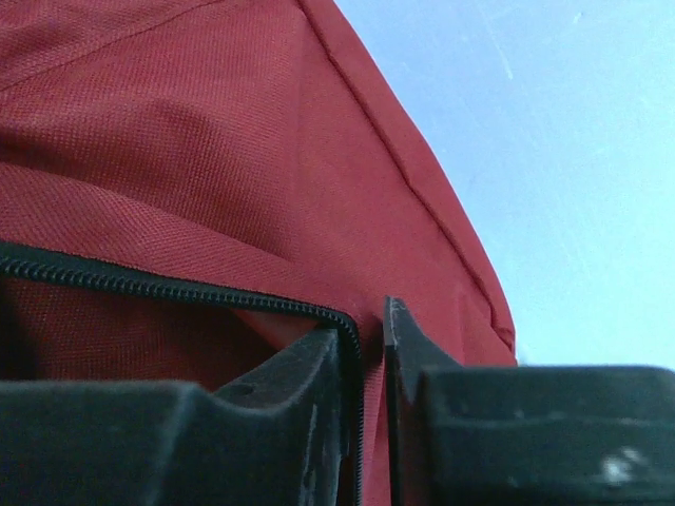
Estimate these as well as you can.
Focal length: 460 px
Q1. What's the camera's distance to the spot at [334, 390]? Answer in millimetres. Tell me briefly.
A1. 97 mm, roughly.

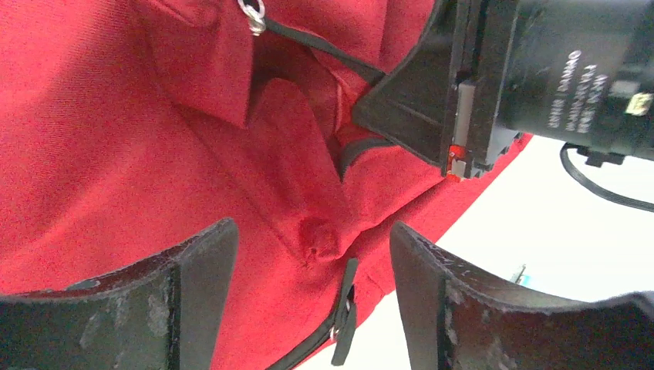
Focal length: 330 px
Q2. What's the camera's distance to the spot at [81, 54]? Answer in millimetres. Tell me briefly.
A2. 153 mm, roughly.

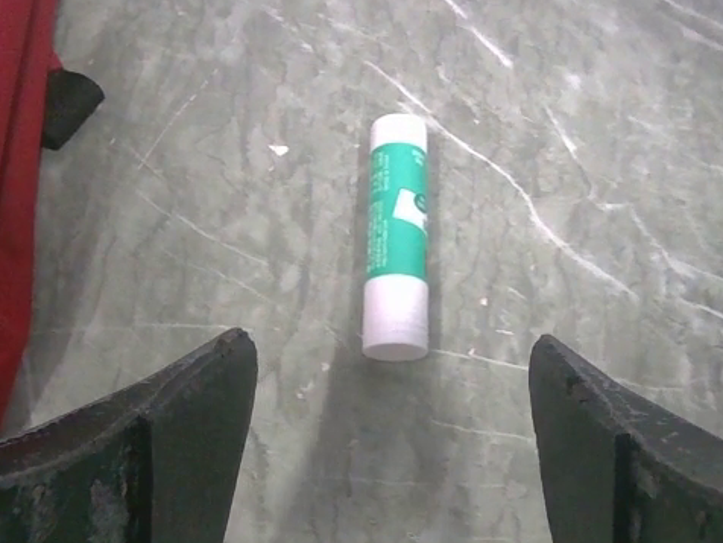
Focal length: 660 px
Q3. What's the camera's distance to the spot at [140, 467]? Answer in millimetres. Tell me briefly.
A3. 91 mm, roughly.

